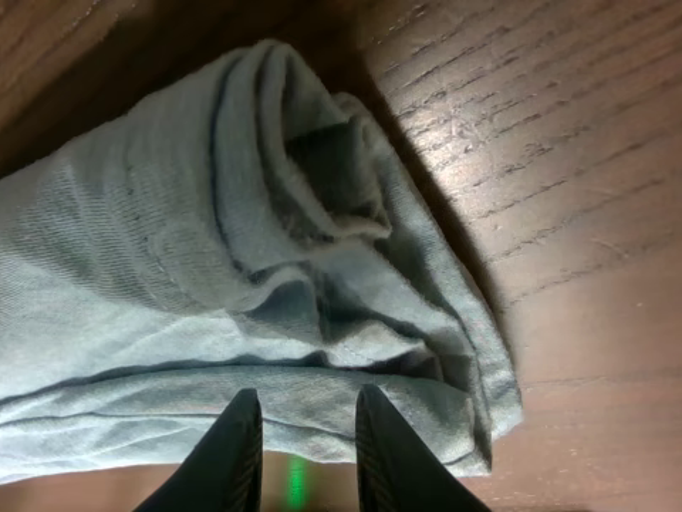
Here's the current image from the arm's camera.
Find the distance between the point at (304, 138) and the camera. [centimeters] roughly 8.0 cm
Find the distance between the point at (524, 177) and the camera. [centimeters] roughly 9.1 cm
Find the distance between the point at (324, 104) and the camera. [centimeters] roughly 7.3 cm
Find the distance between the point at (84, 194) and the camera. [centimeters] roughly 7.7 cm
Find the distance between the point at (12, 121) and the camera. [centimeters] roughly 8.4 cm
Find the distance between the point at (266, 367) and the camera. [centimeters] roughly 13.1 cm
